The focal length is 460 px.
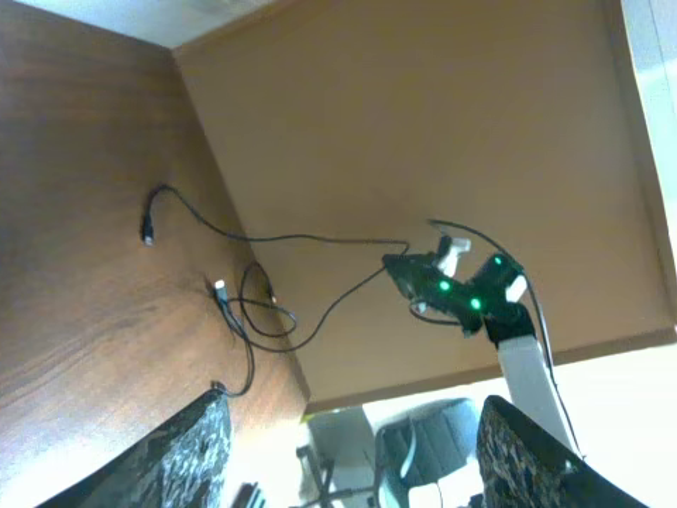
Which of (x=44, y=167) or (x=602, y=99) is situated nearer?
(x=44, y=167)

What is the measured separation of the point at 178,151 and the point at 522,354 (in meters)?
0.667

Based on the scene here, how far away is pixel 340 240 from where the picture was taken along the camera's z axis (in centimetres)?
96.6

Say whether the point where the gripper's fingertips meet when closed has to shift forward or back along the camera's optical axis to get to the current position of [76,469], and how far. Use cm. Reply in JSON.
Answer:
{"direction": "forward", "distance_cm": 37.9}

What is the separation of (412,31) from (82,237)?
0.646 metres

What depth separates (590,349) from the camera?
902 millimetres

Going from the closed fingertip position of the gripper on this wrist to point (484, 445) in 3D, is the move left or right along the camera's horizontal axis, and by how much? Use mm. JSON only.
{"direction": "right", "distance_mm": 27}

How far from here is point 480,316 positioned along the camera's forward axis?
2.168 ft

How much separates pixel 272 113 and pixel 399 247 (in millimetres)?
374

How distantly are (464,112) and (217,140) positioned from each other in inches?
19.91

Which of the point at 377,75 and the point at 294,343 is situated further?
the point at 294,343

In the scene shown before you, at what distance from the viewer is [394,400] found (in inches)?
40.43

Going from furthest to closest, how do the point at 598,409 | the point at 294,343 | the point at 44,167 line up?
the point at 598,409 > the point at 294,343 > the point at 44,167

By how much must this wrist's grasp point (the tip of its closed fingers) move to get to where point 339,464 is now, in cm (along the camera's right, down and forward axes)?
(0.3, 129.5, 278.3)

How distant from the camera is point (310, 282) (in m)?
1.008

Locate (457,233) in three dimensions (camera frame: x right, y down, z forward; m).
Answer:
(0.238, -0.041, 0.903)

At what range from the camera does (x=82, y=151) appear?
2.017 ft

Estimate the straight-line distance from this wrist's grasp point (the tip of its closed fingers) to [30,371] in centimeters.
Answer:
48.4

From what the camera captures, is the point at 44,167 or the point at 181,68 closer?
the point at 44,167

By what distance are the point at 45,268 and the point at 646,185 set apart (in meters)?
0.929

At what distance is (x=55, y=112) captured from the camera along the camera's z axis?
1.940 ft

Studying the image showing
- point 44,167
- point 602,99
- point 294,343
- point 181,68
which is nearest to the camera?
point 44,167

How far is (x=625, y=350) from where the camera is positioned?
87.6 centimetres

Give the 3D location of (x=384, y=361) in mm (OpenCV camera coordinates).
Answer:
(103, 241, 1018)

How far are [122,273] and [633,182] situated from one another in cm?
86.1

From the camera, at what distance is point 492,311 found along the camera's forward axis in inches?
25.07

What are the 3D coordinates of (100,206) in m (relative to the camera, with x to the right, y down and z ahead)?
(-0.312, -0.062, 0.618)
